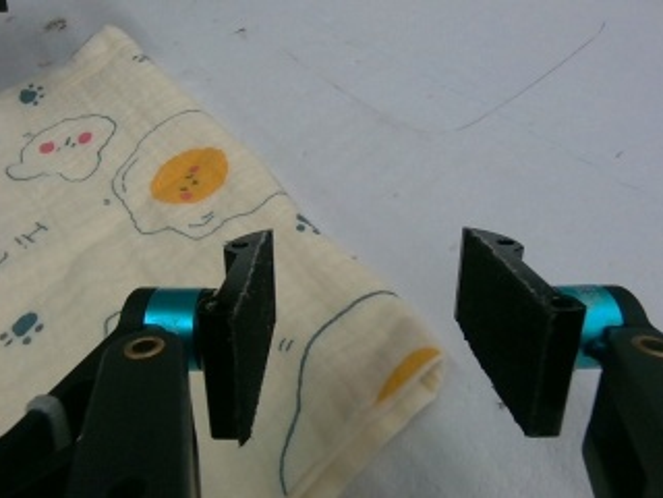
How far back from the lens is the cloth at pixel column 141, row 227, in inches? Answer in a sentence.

The depth of the cloth at pixel column 141, row 227 is 7.8 inches.

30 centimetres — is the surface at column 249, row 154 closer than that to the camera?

Yes

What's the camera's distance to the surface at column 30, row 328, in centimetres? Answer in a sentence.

The surface at column 30, row 328 is at a depth of 17.3 centimetres.

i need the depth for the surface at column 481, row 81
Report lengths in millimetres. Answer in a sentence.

From the lens, the surface at column 481, row 81 is about 227 millimetres away.

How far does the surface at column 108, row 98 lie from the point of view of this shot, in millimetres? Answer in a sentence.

The surface at column 108, row 98 lies at roughly 260 millimetres from the camera.

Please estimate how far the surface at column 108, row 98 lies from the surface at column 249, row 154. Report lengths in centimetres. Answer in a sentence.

The estimated distance from the surface at column 249, row 154 to the surface at column 108, row 98 is 11.8 centimetres.

